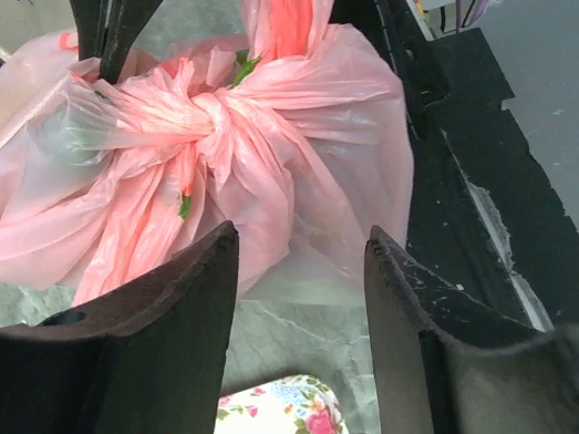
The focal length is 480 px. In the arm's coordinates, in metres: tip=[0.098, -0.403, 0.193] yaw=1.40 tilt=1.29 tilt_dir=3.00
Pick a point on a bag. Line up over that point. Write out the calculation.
Bag: pixel (245, 133)
Spot straight below the gripper: (317, 262)
Offset right in the image ~ -0.018 m
Offset up in the image ~ 0.033 m
Image right, in the arm's axes = (cos(yaw), sin(yaw)) = (cos(1.40), sin(1.40)) = (0.170, 0.985)
Image up, in the arm's axes = (-sin(yaw), cos(yaw)) = (-0.985, 0.170)
Move = offset right * image right + offset up * image up = -0.018 * (0.170, 0.985) + 0.033 * (-0.985, 0.170) = (-0.036, -0.012) m
Goal = tip + move = (0.098, -0.403) + (-0.036, -0.012) = (0.062, -0.415) m
Length of the move = sqrt((-0.036)**2 + (-0.012)**2) = 0.038 m
Lined up already (within 0.02 m)? 0.038 >= 0.02, so no
